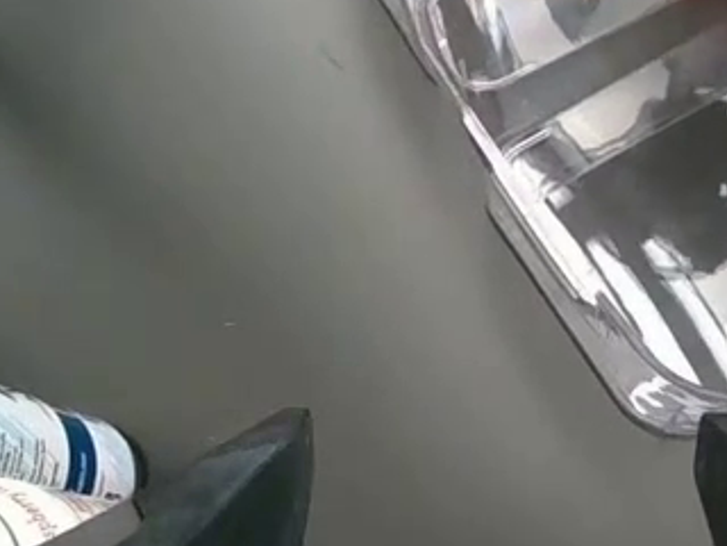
Query: How far from the camera would you say pixel 76,294 is, in inches? Digits only.
Result: 14.1
Query: Which one is farther, camera-wise: pixel 691,467 or pixel 382,326?
Result: pixel 382,326
Query: Pick the nearer of pixel 619,333 and pixel 444,383.
Result: pixel 619,333
